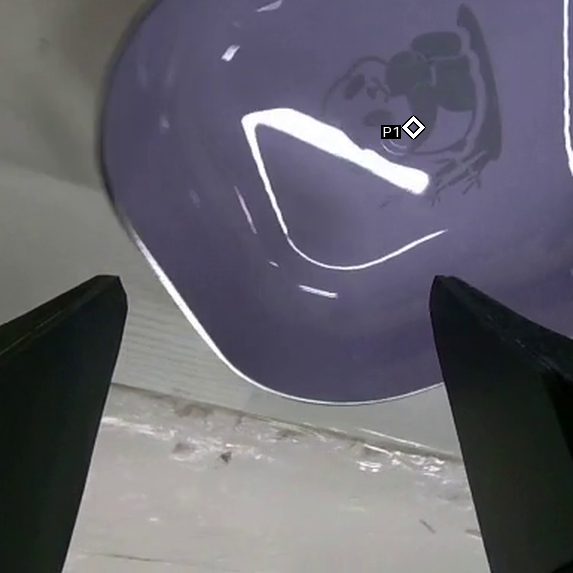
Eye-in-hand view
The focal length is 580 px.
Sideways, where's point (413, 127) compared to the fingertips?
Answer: Right by 0.039m.
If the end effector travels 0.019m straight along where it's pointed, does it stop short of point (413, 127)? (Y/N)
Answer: Y.
